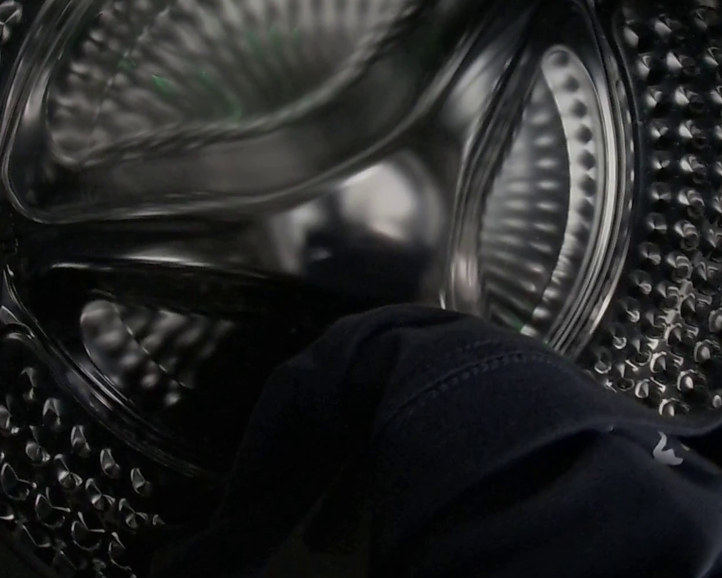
The point at (628, 228) has a depth from the camera of 21.4cm.
The distance between the lens and the point at (625, 238) is 21.9cm.
In this image, the depth of the point at (631, 372) is roughly 20.1cm.
Along the camera's viewing axis, the point at (645, 166) is 18.3cm out.
The estimated distance from the point at (643, 199) to the point at (625, 238) is 4.1cm.
Seen from the camera, the point at (583, 310) lies at a depth of 25.5cm.
The camera's distance to the point at (643, 199) comes out to 19.4cm.
In camera coordinates, the point at (634, 359) has a depth of 20.1cm.
